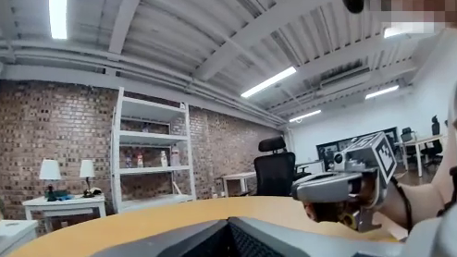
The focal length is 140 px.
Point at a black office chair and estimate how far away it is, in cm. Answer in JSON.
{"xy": [277, 167], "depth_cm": 149.3}
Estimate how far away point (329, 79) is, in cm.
288.7
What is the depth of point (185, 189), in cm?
239.7
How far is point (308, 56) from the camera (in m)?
2.345
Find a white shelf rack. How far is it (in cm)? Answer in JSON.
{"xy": [154, 152], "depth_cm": 212.6}
